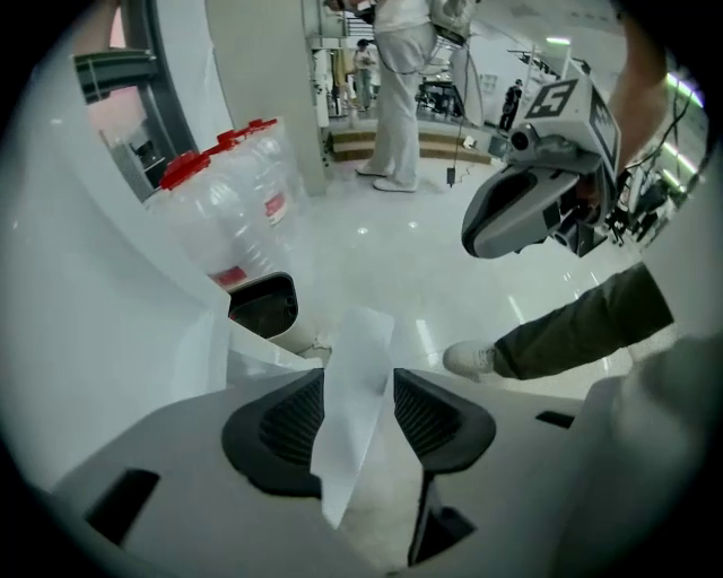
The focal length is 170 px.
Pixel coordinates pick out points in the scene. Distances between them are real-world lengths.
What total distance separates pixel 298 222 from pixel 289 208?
0.143m

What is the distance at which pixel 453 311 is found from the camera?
54.8 cm

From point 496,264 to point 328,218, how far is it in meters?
0.849

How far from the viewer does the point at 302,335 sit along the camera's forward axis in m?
0.401

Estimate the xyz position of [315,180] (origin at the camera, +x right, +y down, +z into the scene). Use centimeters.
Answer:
(-26.6, -62.2, 89.1)

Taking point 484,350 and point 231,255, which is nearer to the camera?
point 231,255

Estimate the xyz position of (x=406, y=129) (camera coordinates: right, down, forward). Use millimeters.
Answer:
(254, -888, 749)

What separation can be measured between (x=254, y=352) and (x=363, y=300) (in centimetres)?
40.0

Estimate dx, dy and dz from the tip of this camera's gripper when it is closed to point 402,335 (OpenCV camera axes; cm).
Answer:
(12.0, 10.2, 39.8)

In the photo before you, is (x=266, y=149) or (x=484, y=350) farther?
(x=266, y=149)

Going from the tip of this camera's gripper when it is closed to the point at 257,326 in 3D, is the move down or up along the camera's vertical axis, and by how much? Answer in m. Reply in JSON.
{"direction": "down", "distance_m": 0.054}

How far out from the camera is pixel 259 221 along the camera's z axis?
15.80 inches

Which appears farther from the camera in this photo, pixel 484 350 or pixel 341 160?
pixel 341 160

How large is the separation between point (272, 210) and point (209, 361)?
2.013 feet

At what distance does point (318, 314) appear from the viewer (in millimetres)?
552

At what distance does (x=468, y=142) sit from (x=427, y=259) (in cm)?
218.9

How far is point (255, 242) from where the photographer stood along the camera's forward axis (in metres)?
0.403

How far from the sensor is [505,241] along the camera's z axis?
100 millimetres

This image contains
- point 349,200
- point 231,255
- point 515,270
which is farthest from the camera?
point 349,200

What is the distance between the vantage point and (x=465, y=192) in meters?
1.041

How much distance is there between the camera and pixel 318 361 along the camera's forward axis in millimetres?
427

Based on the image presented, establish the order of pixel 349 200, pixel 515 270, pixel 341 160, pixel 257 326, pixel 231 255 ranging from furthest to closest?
pixel 341 160 > pixel 349 200 > pixel 515 270 > pixel 257 326 > pixel 231 255

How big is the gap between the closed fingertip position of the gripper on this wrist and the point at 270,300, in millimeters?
416

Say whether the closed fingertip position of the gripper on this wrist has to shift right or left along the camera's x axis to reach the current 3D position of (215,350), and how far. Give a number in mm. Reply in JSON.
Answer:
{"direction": "left", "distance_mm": 118}

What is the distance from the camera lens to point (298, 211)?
2.725ft

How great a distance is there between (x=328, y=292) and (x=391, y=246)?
1.105ft

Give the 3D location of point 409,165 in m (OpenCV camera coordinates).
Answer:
(0.303, -0.759, 0.923)
